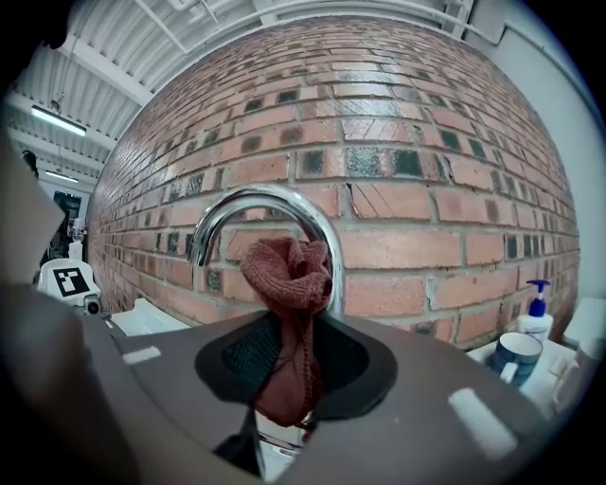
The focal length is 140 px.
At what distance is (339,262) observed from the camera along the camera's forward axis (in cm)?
10.6

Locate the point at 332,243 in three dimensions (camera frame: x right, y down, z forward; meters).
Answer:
(0.023, 0.003, 0.102)

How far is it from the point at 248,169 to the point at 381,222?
220mm

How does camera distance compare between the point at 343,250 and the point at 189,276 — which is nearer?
the point at 343,250

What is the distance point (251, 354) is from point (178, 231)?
30.6cm

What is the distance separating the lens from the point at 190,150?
267 millimetres

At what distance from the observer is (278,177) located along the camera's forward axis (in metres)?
0.20

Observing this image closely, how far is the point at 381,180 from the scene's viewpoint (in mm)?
173

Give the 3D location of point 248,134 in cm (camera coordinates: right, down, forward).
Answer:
(-10.2, -20.3, 22.8)

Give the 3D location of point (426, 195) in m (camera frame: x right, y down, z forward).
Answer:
(0.173, -0.062, 0.157)

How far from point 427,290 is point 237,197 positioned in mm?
244

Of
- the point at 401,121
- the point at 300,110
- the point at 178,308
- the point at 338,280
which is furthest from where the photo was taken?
the point at 178,308

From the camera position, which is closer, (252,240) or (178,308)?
(252,240)

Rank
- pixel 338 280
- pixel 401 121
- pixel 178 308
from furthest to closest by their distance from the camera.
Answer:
pixel 178 308 > pixel 401 121 > pixel 338 280

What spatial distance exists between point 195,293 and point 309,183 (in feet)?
0.91

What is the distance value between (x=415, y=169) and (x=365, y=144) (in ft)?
0.27

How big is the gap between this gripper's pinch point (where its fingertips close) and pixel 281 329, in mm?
19

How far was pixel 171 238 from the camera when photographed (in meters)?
0.25

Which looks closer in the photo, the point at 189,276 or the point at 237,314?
the point at 237,314

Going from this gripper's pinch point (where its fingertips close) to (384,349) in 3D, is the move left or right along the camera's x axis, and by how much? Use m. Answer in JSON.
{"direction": "right", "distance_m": 0.044}

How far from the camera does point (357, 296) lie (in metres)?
0.17

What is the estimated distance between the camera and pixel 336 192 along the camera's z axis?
0.18m

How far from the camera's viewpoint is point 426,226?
154mm

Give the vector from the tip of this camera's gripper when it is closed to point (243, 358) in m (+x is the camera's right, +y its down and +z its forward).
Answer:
(-0.023, 0.008, -0.048)

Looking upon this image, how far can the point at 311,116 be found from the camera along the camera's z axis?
0.670 ft

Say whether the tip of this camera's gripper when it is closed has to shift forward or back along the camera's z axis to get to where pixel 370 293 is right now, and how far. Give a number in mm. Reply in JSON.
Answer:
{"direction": "forward", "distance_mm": 57}

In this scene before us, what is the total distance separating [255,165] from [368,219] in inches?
7.70
